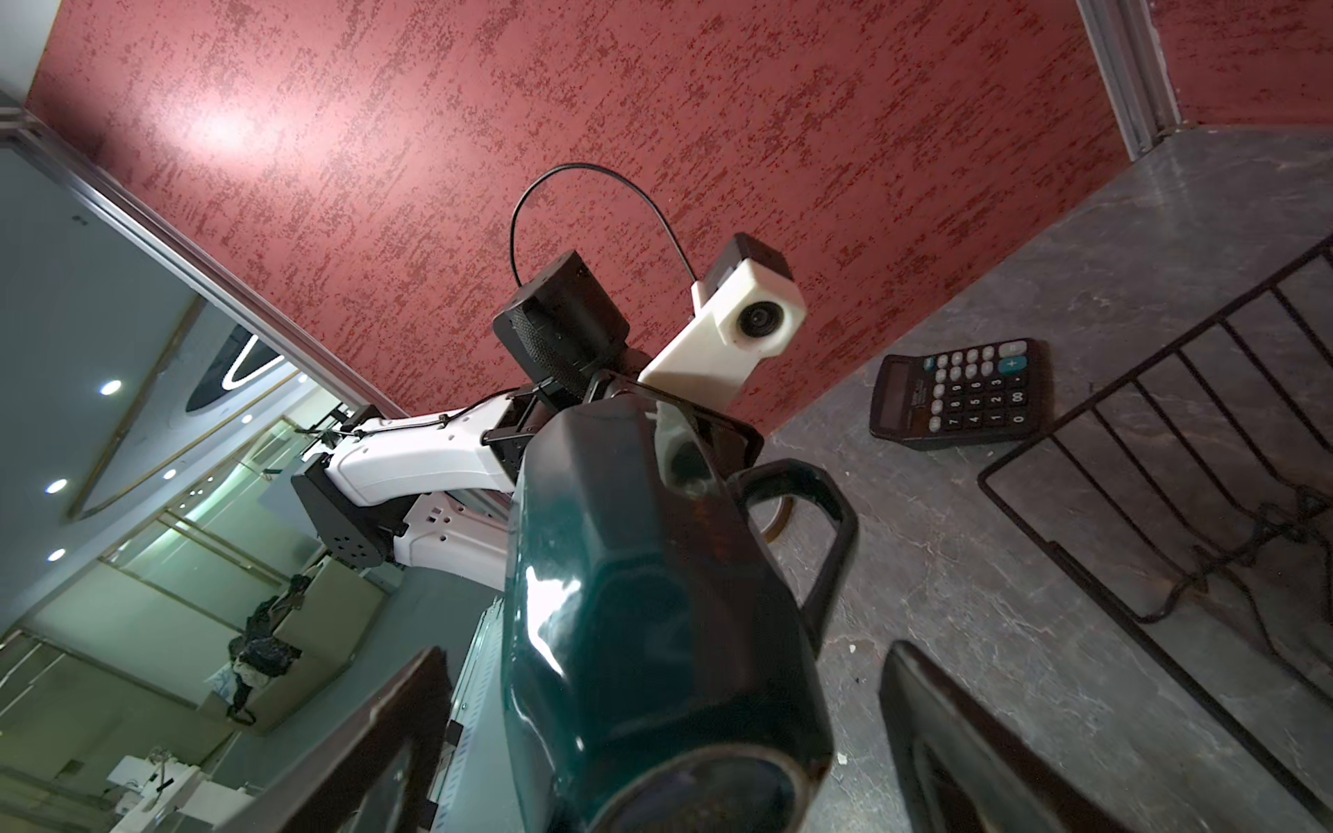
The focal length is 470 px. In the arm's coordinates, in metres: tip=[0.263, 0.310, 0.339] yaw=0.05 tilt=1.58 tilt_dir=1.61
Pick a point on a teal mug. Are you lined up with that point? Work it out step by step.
Teal mug: at (664, 698)
Going straight down, the gripper lands at: (653, 671)
Offset right in the picture ~ 0.005 m
Offset up in the picture ~ -0.009 m
Picture right, in the arm's axes = (cos(yaw), sin(yaw)) = (cos(0.05), sin(0.05)) = (0.999, 0.050)
Picture up, in the arm's axes = (-sin(yaw), cos(yaw)) = (-0.050, 0.999)
Move = offset right * picture right + offset up * picture up = 0.005 * (0.999, 0.050) + (-0.009) * (-0.050, 0.999) = (0.005, -0.009) m
Target = tip + move = (0.263, 0.310) + (0.005, -0.009) = (0.268, 0.301) m
Distance to move = sqrt(0.005**2 + (-0.009)**2) = 0.010 m
Lined up (within 0.02 m)? 0.010 < 0.02, so yes
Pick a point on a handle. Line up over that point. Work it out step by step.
Handle: at (816, 481)
Going straight down, the gripper lands at: (653, 671)
Offset right in the picture ~ 0.037 m
Offset up in the picture ~ 0.080 m
Picture right, in the arm's axes = (cos(yaw), sin(yaw)) = (cos(0.05), sin(0.05)) = (0.999, 0.050)
Picture up, in the arm's axes = (-sin(yaw), cos(yaw)) = (-0.050, 0.999)
Move = offset right * picture right + offset up * picture up = 0.037 * (0.999, 0.050) + 0.080 * (-0.050, 0.999) = (0.033, 0.082) m
Target = tip + move = (0.263, 0.310) + (0.033, 0.082) = (0.296, 0.392) m
Distance to move = sqrt(0.033**2 + 0.082**2) = 0.088 m
Already lined up (within 0.02 m)? 0.088 >= 0.02, so no
